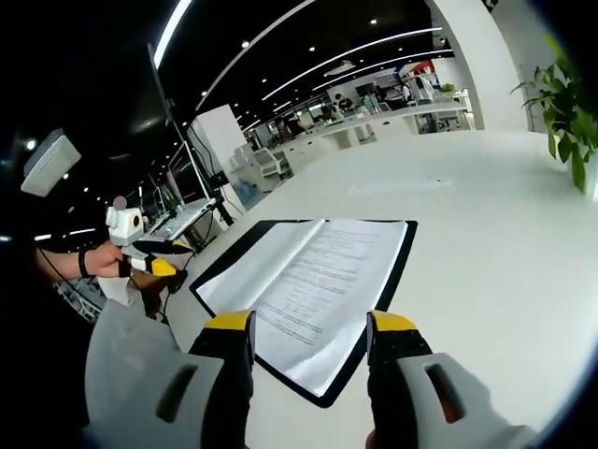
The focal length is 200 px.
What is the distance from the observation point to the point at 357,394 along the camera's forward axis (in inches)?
5.47

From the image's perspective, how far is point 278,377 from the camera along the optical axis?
7.23 inches

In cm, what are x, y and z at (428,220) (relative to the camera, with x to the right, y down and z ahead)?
(21.6, -1.5, 30.6)

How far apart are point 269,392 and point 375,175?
596mm

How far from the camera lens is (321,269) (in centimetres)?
31.0

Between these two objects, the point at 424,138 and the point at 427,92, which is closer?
the point at 424,138

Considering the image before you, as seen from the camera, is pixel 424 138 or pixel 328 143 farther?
pixel 328 143

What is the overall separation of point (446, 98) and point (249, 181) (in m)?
4.782

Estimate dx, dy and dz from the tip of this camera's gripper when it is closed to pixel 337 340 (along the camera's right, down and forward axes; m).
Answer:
(0.030, 0.063, 0.069)

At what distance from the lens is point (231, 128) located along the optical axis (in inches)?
164.10

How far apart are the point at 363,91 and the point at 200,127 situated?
4495 millimetres

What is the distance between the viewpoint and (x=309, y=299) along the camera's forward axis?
26.6 cm

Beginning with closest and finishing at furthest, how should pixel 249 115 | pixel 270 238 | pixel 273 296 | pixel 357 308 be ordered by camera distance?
pixel 357 308 → pixel 273 296 → pixel 270 238 → pixel 249 115

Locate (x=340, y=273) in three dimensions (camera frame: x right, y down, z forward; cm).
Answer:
(5.0, 6.7, 28.8)

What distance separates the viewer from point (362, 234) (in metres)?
0.344

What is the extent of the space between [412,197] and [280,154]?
3.319 m

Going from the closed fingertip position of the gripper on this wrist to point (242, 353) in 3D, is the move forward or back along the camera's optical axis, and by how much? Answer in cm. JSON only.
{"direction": "back", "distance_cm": 5.9}

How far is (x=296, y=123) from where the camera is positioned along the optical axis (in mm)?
4676

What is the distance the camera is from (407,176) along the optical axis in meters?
0.480

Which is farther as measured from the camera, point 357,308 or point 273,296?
point 273,296

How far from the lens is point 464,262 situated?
0.203 m

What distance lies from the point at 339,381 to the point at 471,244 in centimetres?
25.5

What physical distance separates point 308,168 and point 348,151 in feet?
0.800

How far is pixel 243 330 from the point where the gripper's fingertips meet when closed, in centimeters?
5.6

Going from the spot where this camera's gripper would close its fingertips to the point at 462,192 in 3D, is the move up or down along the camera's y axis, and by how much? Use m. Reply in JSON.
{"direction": "up", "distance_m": 0.138}

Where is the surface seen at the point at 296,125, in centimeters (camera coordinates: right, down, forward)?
(-27.8, -268.0, 466.7)

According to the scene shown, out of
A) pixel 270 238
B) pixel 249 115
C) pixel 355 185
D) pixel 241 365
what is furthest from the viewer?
pixel 249 115
